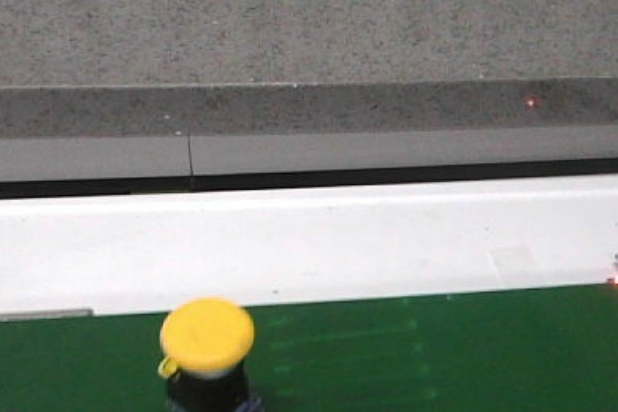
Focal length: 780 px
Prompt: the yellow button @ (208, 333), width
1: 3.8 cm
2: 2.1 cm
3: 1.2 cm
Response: 1

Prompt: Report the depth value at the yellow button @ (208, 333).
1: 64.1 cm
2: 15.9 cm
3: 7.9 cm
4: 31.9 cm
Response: 4

